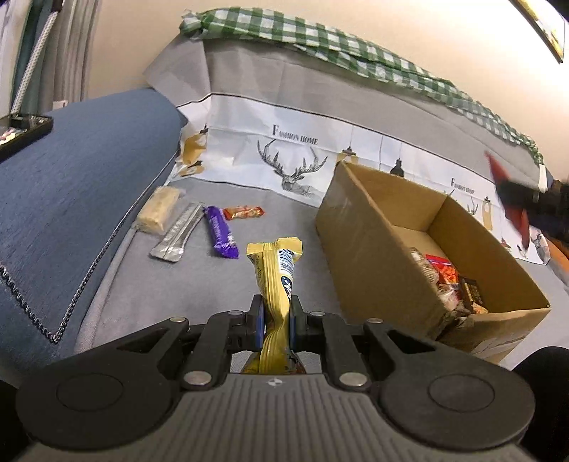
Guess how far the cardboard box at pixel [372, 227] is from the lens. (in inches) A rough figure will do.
approximately 12 inches

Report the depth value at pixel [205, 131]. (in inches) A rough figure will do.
approximately 22 inches

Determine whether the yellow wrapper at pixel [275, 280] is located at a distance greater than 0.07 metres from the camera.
yes

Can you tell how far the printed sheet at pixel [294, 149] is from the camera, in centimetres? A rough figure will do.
approximately 66 centimetres

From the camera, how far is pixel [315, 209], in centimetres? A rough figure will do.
approximately 54 centimetres

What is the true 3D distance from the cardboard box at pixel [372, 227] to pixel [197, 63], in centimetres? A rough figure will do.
approximately 55 centimetres

